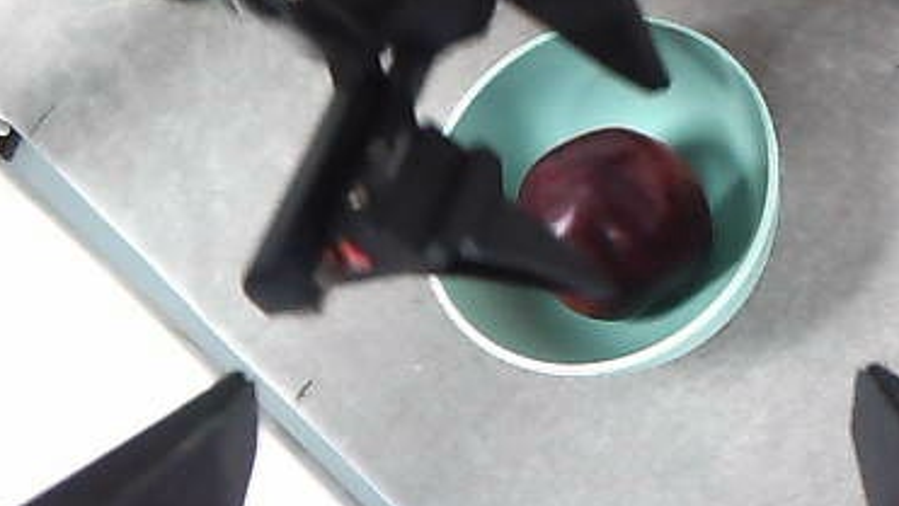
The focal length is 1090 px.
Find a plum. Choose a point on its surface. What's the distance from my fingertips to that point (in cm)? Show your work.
Where the fingertips would meet: pixel (563, 404), depth ≈ 12.3 cm
Plum: pixel (614, 192), depth ≈ 33.3 cm
Forward = object depth − fingertip depth = 33.3 − 12.3 = 21.0 cm
Right of the fingertips ≈ 1.7 cm
Down from the fingertips ≈ -1.4 cm
Distance = √(forward² + right² + down²) = √(21.0² + 1.7² + (-1.4)²) = 21.1 cm
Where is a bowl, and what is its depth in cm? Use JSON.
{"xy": [544, 95], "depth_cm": 38.5}
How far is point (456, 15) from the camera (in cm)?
25.2
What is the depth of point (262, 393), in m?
0.43
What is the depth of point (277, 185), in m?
0.46
